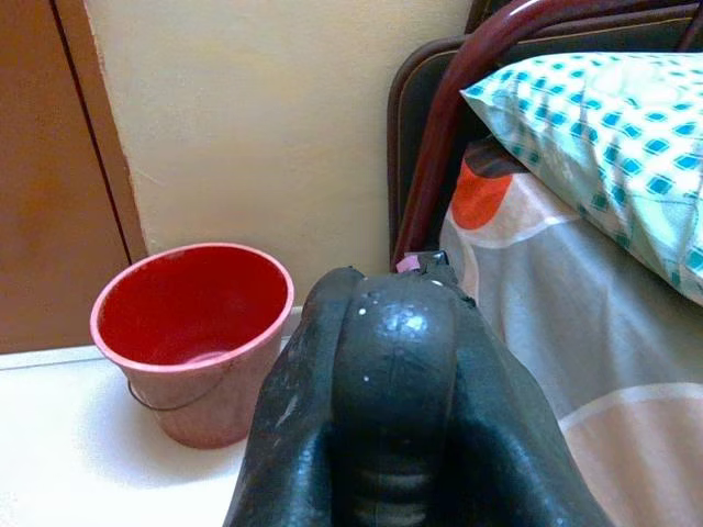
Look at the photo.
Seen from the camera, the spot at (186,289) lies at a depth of eighty-two centimetres.
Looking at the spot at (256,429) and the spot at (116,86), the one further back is the spot at (116,86).
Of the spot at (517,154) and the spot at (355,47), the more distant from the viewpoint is the spot at (355,47).
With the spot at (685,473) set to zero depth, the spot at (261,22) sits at twenty-eight centimetres.
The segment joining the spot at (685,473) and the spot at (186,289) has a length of seventy-four centimetres.
